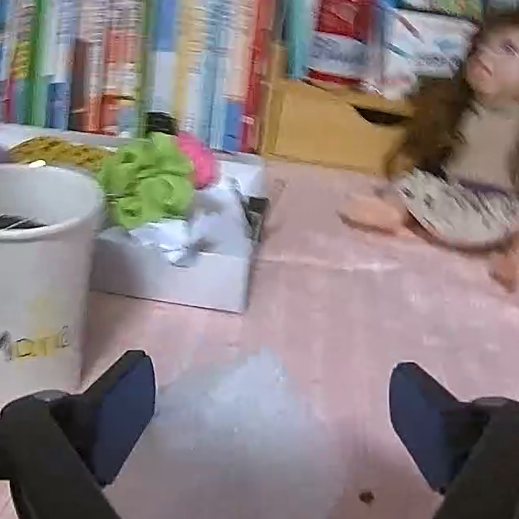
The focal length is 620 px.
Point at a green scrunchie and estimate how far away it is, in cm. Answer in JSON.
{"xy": [143, 177], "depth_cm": 39.1}
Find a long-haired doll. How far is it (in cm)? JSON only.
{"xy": [504, 162], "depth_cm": 48.6}
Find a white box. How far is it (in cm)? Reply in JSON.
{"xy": [215, 281], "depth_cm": 34.2}
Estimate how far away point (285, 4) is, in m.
0.658
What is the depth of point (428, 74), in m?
0.639
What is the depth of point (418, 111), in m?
0.558
